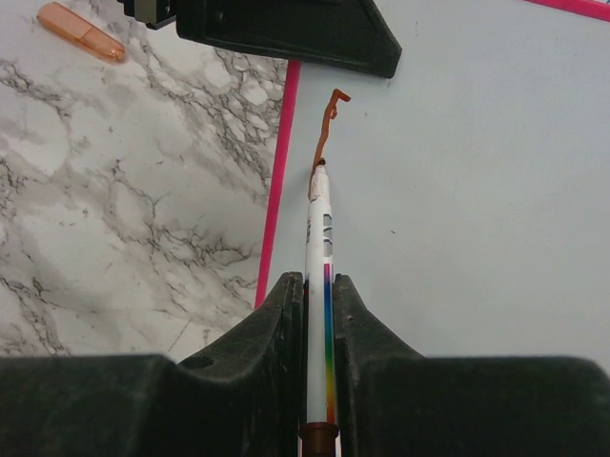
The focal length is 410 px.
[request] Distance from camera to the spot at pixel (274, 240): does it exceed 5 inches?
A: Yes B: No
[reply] A
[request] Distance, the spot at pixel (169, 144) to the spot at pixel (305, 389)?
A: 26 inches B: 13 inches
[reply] B
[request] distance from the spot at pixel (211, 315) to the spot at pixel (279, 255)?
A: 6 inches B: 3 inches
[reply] A
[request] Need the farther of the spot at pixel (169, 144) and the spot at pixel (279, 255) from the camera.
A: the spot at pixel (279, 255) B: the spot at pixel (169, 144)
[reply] B
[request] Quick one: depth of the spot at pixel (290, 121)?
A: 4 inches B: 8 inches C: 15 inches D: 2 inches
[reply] B
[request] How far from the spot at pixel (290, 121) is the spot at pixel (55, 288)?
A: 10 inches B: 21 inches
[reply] A
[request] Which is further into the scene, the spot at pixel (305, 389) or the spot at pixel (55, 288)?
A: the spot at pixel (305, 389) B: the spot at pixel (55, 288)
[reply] B
